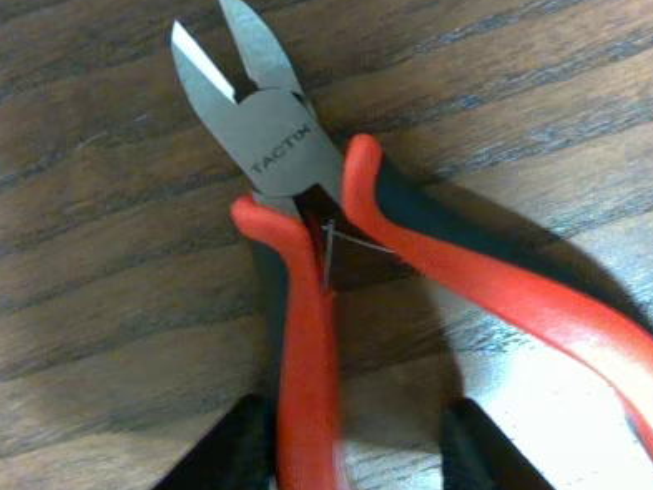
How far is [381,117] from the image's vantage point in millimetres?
84

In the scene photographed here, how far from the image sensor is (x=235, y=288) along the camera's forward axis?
93mm

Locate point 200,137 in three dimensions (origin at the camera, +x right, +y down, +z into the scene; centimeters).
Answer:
(-2.0, -1.7, 8.7)

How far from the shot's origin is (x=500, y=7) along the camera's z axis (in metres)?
0.078

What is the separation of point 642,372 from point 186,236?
7.9cm

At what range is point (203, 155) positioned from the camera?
8.8 centimetres

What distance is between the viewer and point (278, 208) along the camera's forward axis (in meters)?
0.087

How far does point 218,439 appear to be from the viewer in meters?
0.076

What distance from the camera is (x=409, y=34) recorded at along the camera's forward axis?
0.080 m

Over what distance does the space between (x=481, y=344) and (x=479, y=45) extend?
4.9 centimetres

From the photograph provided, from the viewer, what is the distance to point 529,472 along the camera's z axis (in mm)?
65

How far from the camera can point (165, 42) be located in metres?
0.084

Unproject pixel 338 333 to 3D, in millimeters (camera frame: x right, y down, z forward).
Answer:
(2, 15, 93)

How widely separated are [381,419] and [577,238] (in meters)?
0.046

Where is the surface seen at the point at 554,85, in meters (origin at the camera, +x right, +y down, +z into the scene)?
(0.035, -0.025, 0.080)

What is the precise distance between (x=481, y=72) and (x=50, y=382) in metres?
0.092

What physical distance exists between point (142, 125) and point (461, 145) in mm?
51
